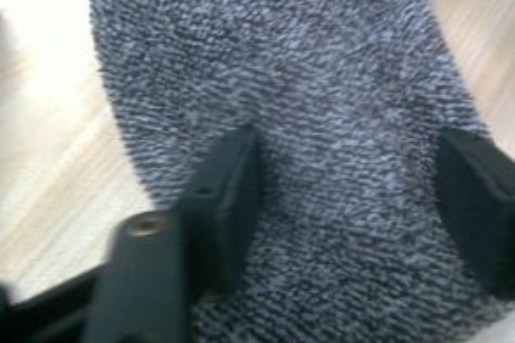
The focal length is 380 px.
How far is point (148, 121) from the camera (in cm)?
9.2
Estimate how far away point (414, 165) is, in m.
0.09
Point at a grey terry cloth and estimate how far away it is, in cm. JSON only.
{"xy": [267, 28], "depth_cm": 10.0}
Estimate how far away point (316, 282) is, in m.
0.08
